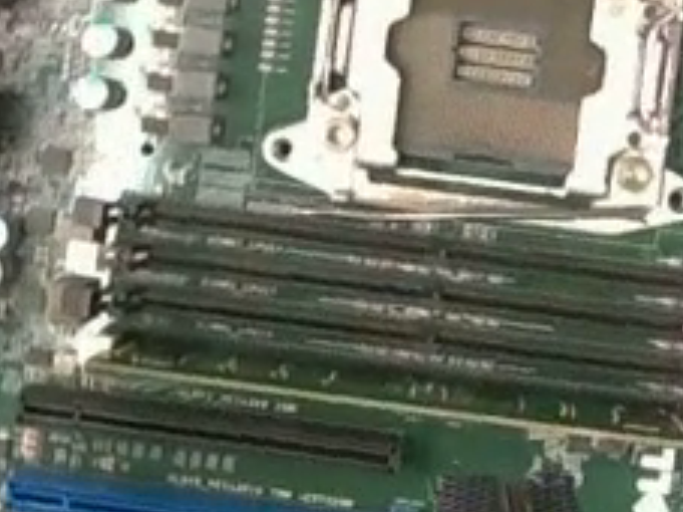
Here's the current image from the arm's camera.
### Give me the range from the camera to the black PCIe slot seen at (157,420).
27.3 cm.

